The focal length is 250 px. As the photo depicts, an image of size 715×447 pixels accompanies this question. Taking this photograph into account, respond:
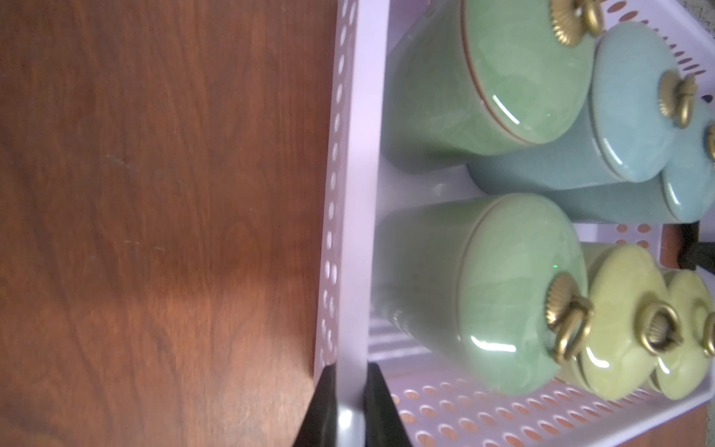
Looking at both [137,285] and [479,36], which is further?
[137,285]

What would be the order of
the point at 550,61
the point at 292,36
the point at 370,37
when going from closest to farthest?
the point at 370,37 → the point at 550,61 → the point at 292,36

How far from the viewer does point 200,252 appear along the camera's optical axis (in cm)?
13.2

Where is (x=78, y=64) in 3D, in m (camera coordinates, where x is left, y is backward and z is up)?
(0.123, -0.113, 0.069)

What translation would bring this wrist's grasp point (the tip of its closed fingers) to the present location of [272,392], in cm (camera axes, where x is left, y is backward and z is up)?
(4.7, -5.2, -4.0)

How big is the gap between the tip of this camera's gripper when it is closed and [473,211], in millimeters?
75

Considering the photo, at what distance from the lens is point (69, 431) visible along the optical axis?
0.373ft

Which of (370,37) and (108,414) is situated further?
(108,414)

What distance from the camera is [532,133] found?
103 mm

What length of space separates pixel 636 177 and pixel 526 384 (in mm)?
107

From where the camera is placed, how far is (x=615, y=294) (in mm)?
120

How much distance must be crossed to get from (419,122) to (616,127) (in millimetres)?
88

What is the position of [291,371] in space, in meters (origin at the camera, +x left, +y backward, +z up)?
(0.037, -0.151, -0.081)

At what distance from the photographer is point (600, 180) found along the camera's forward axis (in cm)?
13.1

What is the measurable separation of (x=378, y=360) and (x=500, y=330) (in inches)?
4.02

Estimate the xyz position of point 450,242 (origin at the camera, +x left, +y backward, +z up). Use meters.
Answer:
(-0.039, -0.101, -0.005)

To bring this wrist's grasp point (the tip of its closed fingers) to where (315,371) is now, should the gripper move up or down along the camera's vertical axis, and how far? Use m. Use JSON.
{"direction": "down", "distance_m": 0.031}

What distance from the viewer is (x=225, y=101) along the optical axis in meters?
0.14

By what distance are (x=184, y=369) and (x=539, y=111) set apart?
19.9 cm

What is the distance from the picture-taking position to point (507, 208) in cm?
9.7

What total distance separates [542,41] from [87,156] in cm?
19.5

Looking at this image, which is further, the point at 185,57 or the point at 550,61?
the point at 185,57

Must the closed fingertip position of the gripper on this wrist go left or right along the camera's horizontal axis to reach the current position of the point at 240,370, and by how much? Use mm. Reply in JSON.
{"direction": "left", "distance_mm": 63}

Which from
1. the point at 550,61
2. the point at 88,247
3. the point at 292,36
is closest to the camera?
the point at 550,61

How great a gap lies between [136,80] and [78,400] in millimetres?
143

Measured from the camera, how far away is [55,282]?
111 millimetres

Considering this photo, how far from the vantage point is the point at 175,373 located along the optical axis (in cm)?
12.9
